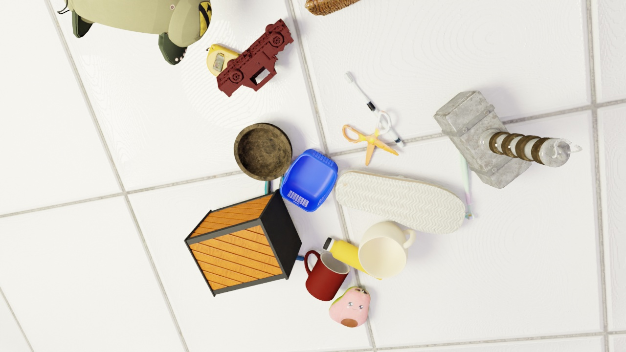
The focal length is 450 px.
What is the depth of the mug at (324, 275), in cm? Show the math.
Edges: (326, 251), (326, 301)
True size ≈ 11.1 cm
Size in the image = 301 - 251 = 50 px
Depth = focal length * true size / size in the image = 450 * 11.1 / 50 = 99.9 cm
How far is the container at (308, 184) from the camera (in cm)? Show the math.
Edges: (325, 156), (294, 204)
True size ≈ 12.0 cm
Size in the image = sqrt((325 - 294)^2 + (204 - 156)^2) = 57 px
Depth = focal length * true size / size in the image = 450 * 12.0 / 57 = 94.7 cm
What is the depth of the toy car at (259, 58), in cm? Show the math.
Edges: (221, 91), (288, 29)
True size ≈ 17.5 cm
Size in the image = sqrt((288 - 221)^2 + (91 - 29)^2) = 91 px
Depth = focal length * true size / size in the image = 450 * 17.5 / 91 = 86.5 cm
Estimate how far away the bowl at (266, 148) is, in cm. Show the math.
Edges: (233, 151), (292, 151)
True size ≈ 12.2 cm
Size in the image = 292 - 233 = 59 px
Depth = focal length * true size / size in the image = 450 * 12.2 / 59 = 93.1 cm
